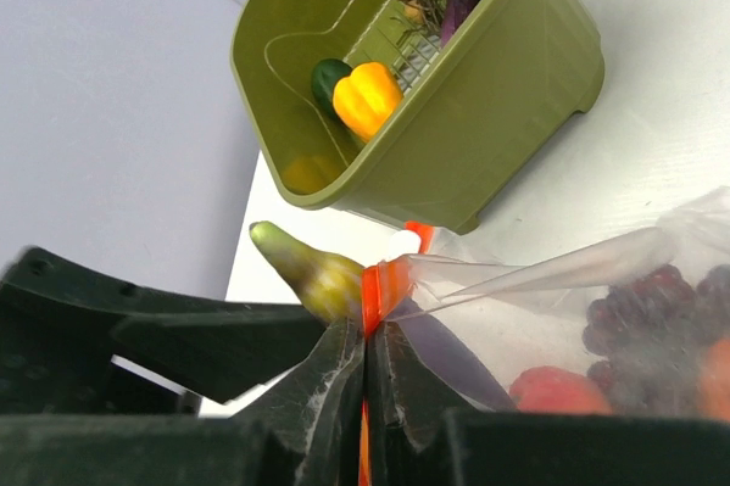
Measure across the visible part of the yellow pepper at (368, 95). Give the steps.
Physical span: about 7.0 cm
Edges: (343, 121), (391, 73)
Span in the image = sqrt((391 - 343)^2 + (121 - 73)^2) = 68 px
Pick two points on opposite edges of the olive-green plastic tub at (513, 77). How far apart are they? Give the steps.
Physical span: about 33.0 cm
Edges: (246, 104), (592, 104)
Span in the image = 592 - 246 = 346 px
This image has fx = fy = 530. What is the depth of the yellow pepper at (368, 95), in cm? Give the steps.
Depth = focal length * physical span / span in the image = 530 * 7.0 / 68 = 54.6 cm
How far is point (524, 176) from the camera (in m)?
0.471
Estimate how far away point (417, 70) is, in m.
0.592
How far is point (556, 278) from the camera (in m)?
0.390
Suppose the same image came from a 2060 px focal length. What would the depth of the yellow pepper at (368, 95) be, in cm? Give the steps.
Depth = focal length * physical span / span in the image = 2060 * 7.0 / 68 = 212.1 cm
